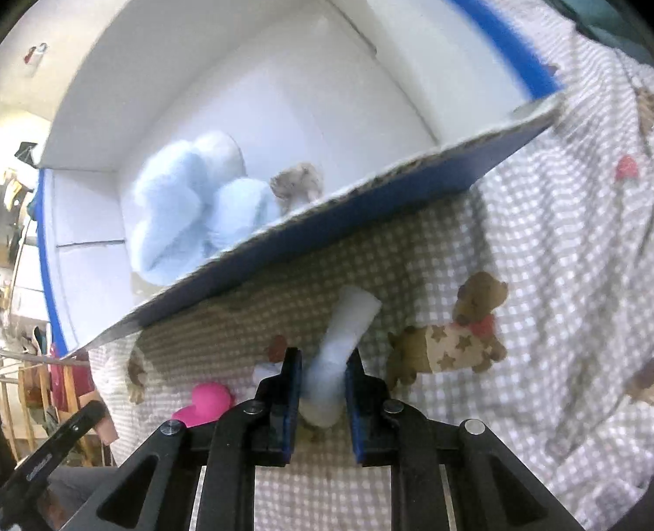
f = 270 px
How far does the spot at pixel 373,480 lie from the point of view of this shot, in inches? 3.8
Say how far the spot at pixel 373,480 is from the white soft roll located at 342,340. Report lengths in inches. 2.9
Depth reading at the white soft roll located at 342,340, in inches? 4.5
